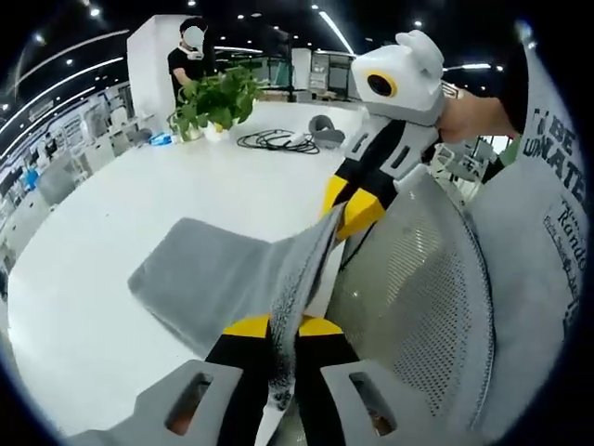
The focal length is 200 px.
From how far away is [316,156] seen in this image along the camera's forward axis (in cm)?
60.4

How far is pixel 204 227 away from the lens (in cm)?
33.9

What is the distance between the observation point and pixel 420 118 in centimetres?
11.8

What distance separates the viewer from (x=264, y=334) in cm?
8.4

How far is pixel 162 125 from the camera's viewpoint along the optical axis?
224.4cm

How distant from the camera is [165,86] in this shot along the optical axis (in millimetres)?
1934

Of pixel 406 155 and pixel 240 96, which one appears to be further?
pixel 240 96

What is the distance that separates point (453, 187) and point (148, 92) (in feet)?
15.273

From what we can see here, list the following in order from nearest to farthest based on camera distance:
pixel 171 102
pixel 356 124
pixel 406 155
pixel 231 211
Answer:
pixel 406 155 → pixel 231 211 → pixel 356 124 → pixel 171 102

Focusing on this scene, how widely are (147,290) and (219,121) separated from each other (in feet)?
1.984

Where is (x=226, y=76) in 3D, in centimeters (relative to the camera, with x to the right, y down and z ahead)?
(-23.2, -54.9, 54.0)

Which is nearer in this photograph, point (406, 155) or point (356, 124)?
point (406, 155)

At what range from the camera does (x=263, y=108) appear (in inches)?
50.95

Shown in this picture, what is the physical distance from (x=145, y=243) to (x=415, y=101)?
458 mm

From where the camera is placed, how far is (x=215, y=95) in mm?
551

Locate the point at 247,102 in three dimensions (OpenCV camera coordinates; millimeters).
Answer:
(-154, -446, 596)

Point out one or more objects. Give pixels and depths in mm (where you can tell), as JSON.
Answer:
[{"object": "white table", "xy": [111, 214]}, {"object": "white shirt", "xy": [557, 232]}, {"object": "grey towel", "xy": [214, 274], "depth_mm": 272}, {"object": "mesh chair", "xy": [418, 297]}]

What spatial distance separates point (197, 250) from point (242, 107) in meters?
0.545
